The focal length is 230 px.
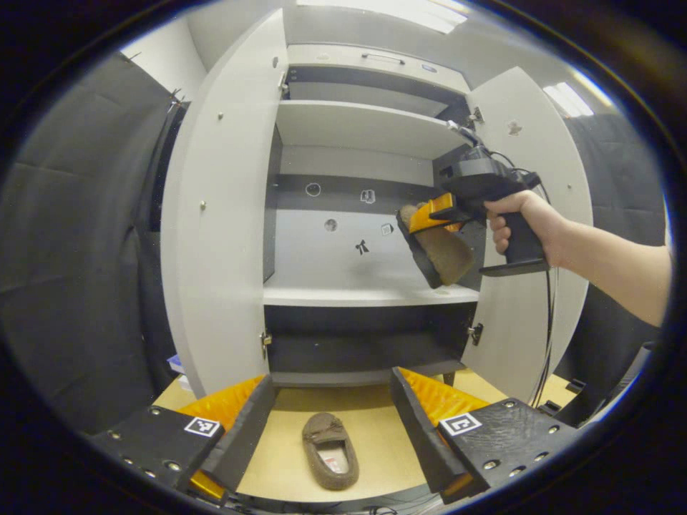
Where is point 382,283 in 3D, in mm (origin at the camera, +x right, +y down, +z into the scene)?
(98, 74, 563)

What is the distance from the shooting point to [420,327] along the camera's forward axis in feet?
2.28

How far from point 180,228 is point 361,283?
1.494 ft

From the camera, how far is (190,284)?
0.471ft

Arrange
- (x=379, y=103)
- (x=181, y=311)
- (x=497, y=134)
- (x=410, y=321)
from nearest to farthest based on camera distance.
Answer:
(x=181, y=311), (x=497, y=134), (x=379, y=103), (x=410, y=321)

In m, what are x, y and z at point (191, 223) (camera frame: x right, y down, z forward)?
(-0.112, -0.029, 0.141)

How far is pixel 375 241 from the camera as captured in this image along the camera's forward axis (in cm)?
69.1

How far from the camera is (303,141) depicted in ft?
1.89

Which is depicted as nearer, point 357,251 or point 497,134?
point 497,134

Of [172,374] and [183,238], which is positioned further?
[172,374]

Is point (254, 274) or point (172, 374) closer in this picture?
point (254, 274)

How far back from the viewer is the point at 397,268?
0.72 m

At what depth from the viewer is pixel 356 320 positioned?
671 millimetres

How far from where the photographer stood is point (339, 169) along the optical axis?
64.2cm

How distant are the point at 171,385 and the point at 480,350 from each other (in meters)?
0.89

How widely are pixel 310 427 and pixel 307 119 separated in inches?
30.05

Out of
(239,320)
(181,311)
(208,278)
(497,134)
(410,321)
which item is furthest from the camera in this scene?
(410,321)

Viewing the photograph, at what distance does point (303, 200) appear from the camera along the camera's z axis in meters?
0.64

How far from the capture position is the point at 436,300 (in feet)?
1.42

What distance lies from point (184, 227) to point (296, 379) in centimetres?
42.2

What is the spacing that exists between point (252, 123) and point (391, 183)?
19.98 inches

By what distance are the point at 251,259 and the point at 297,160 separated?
0.44 m

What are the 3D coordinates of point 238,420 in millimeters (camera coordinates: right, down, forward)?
(-51, 95, 79)
